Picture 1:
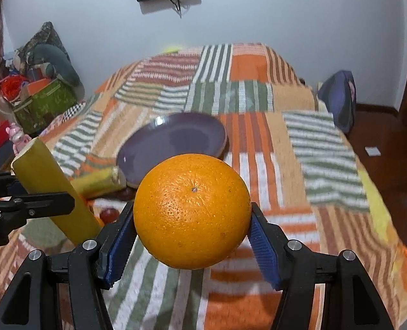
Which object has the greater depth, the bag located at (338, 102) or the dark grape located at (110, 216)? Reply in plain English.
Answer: I'd go with the bag.
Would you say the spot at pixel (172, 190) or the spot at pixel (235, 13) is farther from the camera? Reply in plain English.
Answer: The spot at pixel (235, 13), I'd say.
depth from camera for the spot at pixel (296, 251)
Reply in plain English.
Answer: Somewhere near 7 cm.
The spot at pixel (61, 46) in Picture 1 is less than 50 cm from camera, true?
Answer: no
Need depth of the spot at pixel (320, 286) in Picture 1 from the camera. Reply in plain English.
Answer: I'd say 14 cm.
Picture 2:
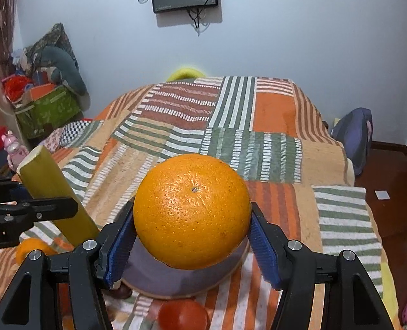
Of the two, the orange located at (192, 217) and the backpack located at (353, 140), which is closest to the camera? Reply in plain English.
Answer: It's the orange.
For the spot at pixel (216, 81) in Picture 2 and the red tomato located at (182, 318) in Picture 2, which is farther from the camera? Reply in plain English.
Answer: My answer is the spot at pixel (216, 81) in Picture 2.
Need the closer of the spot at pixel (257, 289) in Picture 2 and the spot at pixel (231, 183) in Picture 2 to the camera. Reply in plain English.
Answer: The spot at pixel (231, 183) in Picture 2.
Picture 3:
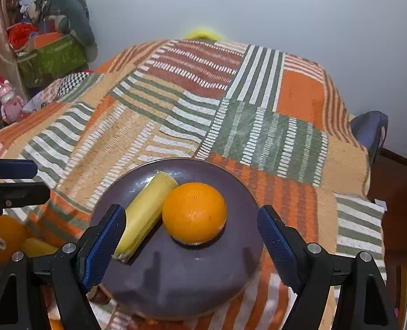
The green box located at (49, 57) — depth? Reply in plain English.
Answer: About 87 cm from the camera.
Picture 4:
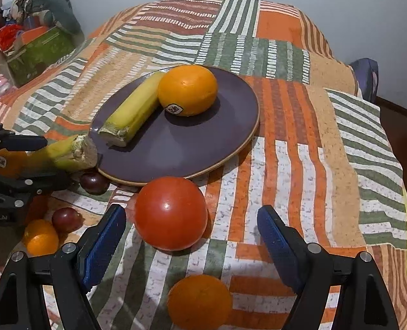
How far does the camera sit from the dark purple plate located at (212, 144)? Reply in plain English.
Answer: It's roughly 17 cm from the lens.
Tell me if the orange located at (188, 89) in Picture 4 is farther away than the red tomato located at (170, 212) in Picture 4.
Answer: yes
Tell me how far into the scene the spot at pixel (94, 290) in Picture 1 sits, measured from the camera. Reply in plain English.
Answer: It's about 5 cm away.
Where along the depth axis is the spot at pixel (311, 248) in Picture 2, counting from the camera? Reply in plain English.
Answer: 22 cm or so.
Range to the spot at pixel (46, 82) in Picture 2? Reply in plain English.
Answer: Roughly 105 cm from the viewpoint.
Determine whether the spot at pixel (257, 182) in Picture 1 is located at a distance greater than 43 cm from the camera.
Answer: no
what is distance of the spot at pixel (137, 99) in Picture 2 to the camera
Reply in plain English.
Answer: Its depth is about 51 cm.
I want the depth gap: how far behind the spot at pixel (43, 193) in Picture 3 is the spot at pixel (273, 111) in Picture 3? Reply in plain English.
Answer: Roughly 24 cm.
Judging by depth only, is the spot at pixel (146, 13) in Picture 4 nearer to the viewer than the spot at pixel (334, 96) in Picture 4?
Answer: no
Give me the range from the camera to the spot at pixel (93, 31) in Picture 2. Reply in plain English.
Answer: Roughly 102 cm from the viewpoint.
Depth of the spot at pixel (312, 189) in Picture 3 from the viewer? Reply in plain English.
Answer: Roughly 25 cm from the viewpoint.
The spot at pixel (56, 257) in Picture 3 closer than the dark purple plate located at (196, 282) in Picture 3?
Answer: yes
